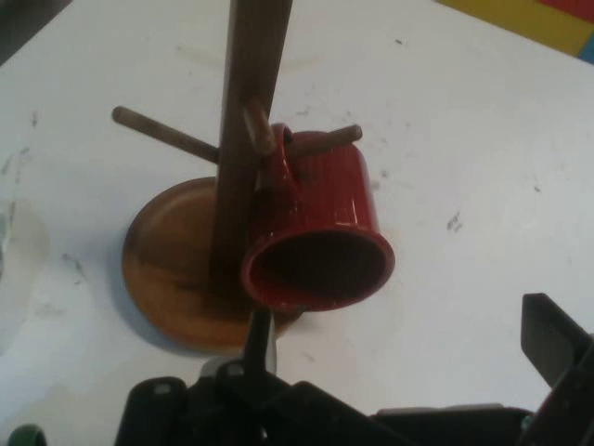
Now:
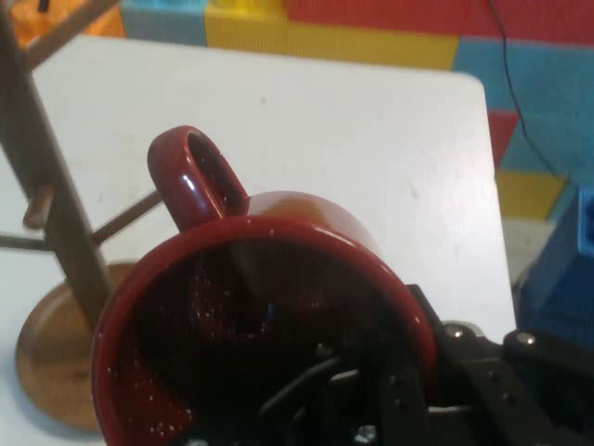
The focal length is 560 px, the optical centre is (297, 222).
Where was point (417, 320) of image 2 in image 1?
moved
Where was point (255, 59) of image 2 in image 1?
out of view
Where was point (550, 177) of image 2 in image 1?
out of view
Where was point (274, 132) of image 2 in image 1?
[405, 81]
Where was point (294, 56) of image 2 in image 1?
out of view
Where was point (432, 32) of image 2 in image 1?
[571, 11]
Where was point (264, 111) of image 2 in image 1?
[398, 54]
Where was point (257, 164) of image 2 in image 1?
[383, 112]
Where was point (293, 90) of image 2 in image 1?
[432, 40]
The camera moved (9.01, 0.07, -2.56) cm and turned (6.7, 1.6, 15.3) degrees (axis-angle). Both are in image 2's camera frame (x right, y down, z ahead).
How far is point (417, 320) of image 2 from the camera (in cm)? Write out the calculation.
Same point in image 1: it moved, so can't triangulate
Depth by eye ≈ 13.7 cm
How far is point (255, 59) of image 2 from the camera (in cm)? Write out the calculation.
Same point in image 1: out of view, so can't triangulate
Depth by eye ≈ 73.2 cm
